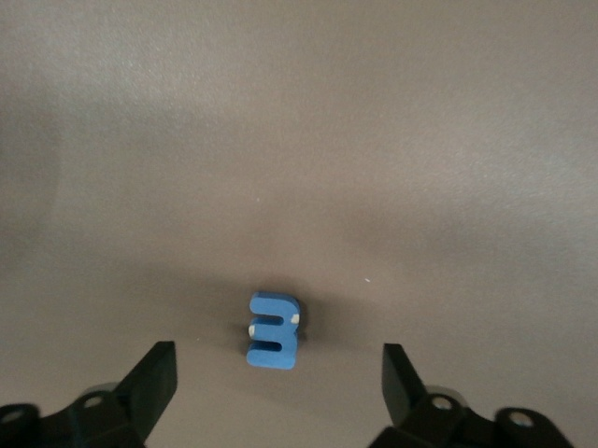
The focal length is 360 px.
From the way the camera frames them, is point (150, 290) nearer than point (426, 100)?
No

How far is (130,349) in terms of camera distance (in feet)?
0.610

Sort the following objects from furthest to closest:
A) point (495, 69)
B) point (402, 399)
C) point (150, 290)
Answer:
point (150, 290) → point (495, 69) → point (402, 399)

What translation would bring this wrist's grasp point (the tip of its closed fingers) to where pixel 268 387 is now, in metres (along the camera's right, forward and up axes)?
(-0.007, 0.023, -0.021)

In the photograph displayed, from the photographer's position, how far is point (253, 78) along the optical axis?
15.7cm

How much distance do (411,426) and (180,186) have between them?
134 mm

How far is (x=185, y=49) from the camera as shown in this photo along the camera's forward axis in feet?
0.512

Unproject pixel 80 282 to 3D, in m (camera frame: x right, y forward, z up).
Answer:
(-0.111, 0.180, -0.027)

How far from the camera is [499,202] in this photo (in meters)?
0.163

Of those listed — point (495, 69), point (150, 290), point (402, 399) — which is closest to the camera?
point (402, 399)

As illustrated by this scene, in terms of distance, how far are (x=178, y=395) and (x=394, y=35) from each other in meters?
0.203

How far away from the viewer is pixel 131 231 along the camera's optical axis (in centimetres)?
17.3

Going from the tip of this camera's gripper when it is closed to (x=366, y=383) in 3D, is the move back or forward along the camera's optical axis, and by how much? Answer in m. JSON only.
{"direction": "forward", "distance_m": 0.020}

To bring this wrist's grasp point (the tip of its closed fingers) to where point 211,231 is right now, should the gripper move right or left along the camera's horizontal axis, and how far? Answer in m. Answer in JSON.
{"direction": "left", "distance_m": 0.032}

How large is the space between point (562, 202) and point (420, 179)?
6.5 cm

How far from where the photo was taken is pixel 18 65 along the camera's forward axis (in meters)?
0.161

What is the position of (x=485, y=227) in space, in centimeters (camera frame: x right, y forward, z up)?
(8.4, 16.6, 0.0)

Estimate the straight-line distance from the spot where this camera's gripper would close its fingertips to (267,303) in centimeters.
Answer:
2.8

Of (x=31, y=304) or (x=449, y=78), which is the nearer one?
(x=449, y=78)

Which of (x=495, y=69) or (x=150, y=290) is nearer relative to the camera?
(x=495, y=69)

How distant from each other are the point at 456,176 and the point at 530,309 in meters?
0.075

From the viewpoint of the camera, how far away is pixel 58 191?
0.171 metres

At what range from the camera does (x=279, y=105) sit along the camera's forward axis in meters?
0.159

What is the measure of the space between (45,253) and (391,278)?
6.70 inches

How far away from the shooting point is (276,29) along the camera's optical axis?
15.3cm

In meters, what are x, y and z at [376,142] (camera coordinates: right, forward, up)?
(0.033, 0.160, 0.038)

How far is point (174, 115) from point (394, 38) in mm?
101
